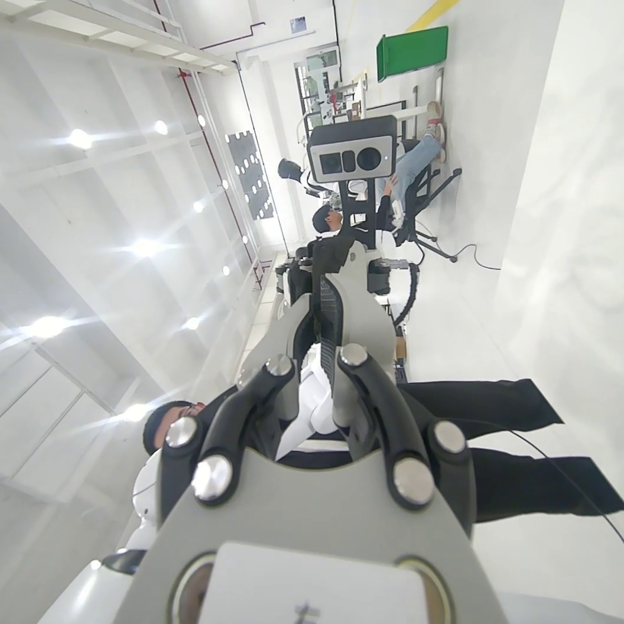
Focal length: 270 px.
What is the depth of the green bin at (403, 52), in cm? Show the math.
Physical size ≈ 49.4 cm
Edges: (377, 59), (446, 48)
Apparent size = √((446 - 377)² + (59 - 48)²) = 70 px
Depth = focal length · physical size / apparent size = 270 · 49.4 / 70 = 190.5 cm
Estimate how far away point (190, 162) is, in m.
5.321
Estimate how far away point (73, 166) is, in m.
3.569
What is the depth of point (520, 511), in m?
0.712
